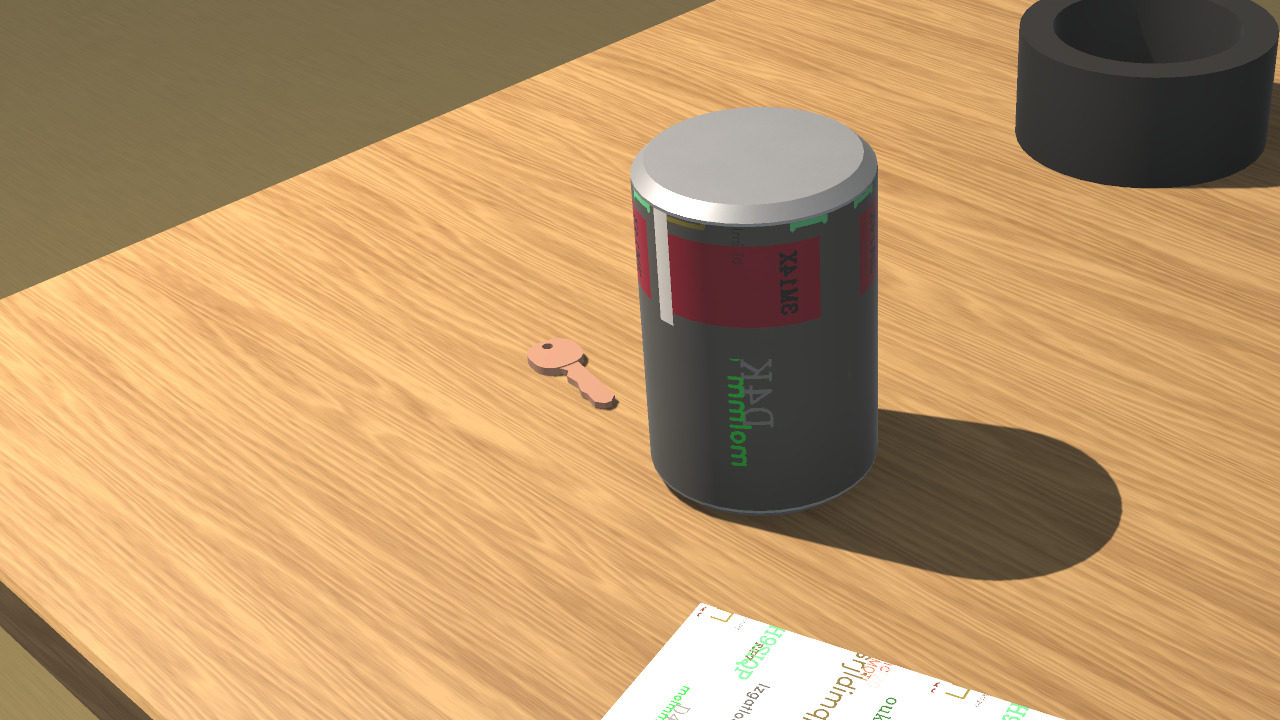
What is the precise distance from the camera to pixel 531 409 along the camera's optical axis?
677 mm

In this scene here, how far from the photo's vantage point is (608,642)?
56.9 cm

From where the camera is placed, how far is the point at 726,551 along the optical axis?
1.976 ft

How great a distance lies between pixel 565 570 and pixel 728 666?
0.083m

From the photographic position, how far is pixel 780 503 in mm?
609

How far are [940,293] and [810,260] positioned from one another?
6.73 inches

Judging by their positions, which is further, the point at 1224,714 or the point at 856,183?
the point at 856,183

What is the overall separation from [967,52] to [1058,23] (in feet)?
0.297

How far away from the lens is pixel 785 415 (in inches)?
23.30

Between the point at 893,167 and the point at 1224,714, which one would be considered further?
the point at 893,167

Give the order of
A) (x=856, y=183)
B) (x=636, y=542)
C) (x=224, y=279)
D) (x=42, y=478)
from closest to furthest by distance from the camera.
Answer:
(x=856, y=183)
(x=636, y=542)
(x=42, y=478)
(x=224, y=279)

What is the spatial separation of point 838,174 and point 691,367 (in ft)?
0.240

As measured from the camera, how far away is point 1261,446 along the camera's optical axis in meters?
0.631

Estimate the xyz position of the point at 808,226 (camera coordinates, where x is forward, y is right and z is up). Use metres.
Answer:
(0.560, 0.048, 0.038)

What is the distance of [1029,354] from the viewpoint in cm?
68.6

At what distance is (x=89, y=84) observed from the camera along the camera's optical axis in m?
2.605

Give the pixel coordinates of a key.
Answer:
(570,365)

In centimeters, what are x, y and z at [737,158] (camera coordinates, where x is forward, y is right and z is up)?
(58.4, 2.9, 6.0)
